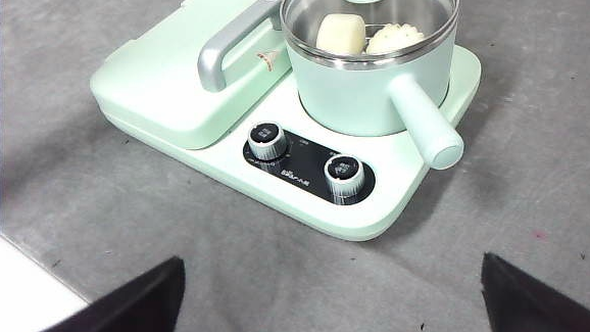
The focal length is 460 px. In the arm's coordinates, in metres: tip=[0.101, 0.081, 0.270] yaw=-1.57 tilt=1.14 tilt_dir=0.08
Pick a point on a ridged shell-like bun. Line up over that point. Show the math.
Ridged shell-like bun: pixel (395, 38)
Spot straight below the gripper: below the picture
Offset right in the picture ≈ 0.035 m
Offset up in the picture ≈ 0.304 m
Picture right, in the arm's axes = (cos(yaw), sin(yaw)) = (cos(-1.57), sin(-1.57)) = (0.001, -1.000)
Picture up, in the arm's axes = (-sin(yaw), cos(yaw)) = (1.000, 0.001)
Move = offset right * picture right + offset up * picture up = 0.035 * (0.001, -1.000) + 0.304 * (1.000, 0.001) = (0.304, -0.035) m
Target = tip + move = (0.101, 0.081) + (0.304, -0.035) = (0.405, 0.046) m
Length of the move = sqrt(0.304^2 + (-0.035)^2) = 0.306 m
Lined up before moving (within 0.02 m)? 0.306 >= 0.02, so no
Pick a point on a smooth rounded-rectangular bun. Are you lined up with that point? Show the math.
Smooth rounded-rectangular bun: pixel (342, 33)
Spot straight below the gripper: below the picture
Offset right in the picture ≈ -0.013 m
Offset up in the picture ≈ 0.318 m
Picture right, in the arm's axes = (cos(yaw), sin(yaw)) = (cos(-1.57), sin(-1.57)) = (0.001, -1.000)
Picture up, in the arm's axes = (-sin(yaw), cos(yaw)) = (1.000, 0.001)
Move = offset right * picture right + offset up * picture up = -0.013 * (0.001, -1.000) + 0.318 * (1.000, 0.001) = (0.318, 0.013) m
Target = tip + move = (0.101, 0.081) + (0.318, 0.013) = (0.419, 0.094) m
Length of the move = sqrt(0.318^2 + 0.013^2) = 0.318 m
Lined up (within 0.02 m)? 0.318 >= 0.02, so no
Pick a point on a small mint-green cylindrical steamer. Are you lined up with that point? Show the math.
Small mint-green cylindrical steamer: pixel (371, 59)
Spot straight below the gripper: below the picture
Offset right in the picture ≈ 0.012 m
Offset up in the picture ≈ 0.242 m
Picture right, in the arm's axes = (cos(yaw), sin(yaw)) = (cos(-1.57), sin(-1.57)) = (0.001, -1.000)
Picture up, in the arm's axes = (-sin(yaw), cos(yaw)) = (1.000, 0.001)
Move = offset right * picture right + offset up * picture up = 0.012 * (0.001, -1.000) + 0.242 * (1.000, 0.001) = (0.242, -0.012) m
Target = tip + move = (0.101, 0.081) + (0.242, -0.012) = (0.343, 0.069) m
Length of the move = sqrt(0.242^2 + (-0.012)^2) = 0.242 m
Lined up (within 0.02 m)? 0.242 >= 0.02, so no
